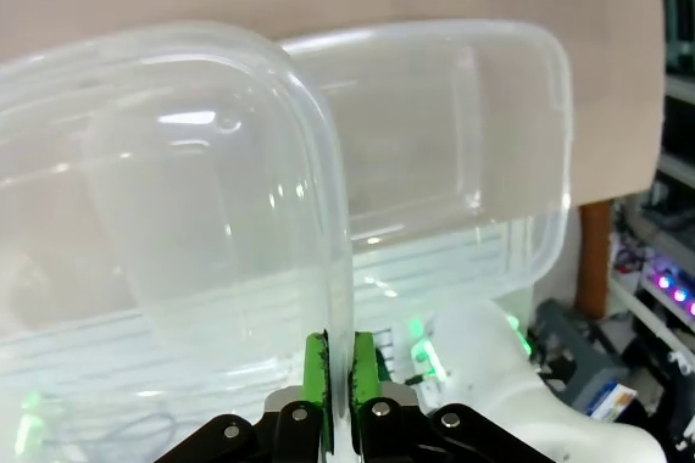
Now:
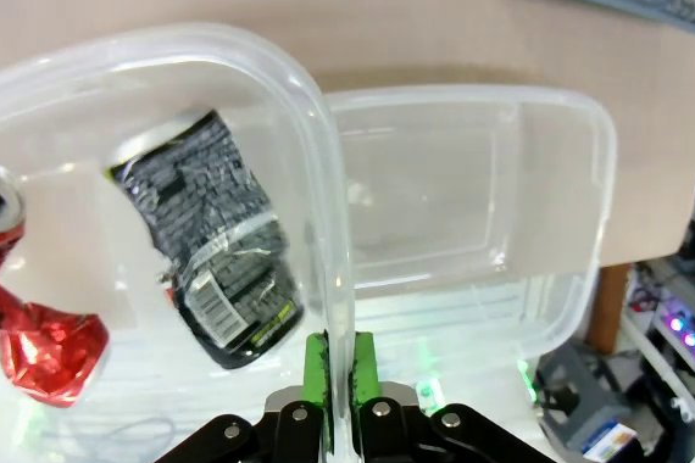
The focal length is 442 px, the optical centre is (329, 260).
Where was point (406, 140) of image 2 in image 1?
[369, 91]
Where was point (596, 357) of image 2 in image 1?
[588, 323]
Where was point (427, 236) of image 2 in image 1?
[401, 185]
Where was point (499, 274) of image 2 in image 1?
[476, 218]
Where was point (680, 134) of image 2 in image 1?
[637, 69]
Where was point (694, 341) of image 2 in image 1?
[683, 296]
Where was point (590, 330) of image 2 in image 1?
[579, 296]
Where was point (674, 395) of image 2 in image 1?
[670, 349]
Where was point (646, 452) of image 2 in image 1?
[649, 414]
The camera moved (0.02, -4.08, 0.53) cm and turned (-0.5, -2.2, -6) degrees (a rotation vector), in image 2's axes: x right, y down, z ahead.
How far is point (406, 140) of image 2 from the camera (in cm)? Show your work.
In image 1: (369, 91)
Lens distortion: too large to triangulate
Depth ≈ 32.6 cm
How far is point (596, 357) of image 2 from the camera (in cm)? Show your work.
In image 1: (588, 323)
Lens distortion: too large to triangulate
Depth ≈ 159.7 cm
